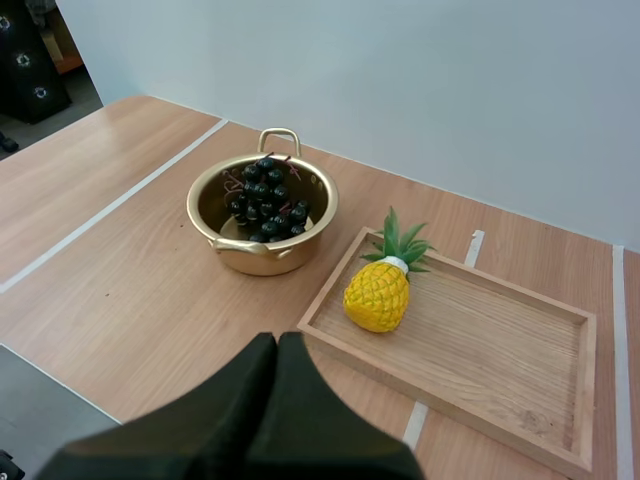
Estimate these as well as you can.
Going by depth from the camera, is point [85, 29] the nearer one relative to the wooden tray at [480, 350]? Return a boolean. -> False
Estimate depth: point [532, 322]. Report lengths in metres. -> Point [532, 322] sits about 0.400 metres away.
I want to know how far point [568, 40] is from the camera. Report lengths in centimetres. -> About 37.9 centimetres.
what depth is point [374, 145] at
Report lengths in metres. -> Depth: 0.566 metres.
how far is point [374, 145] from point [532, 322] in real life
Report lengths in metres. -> ~0.314 metres
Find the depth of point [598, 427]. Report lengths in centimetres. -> Approximately 33.8 centimetres.
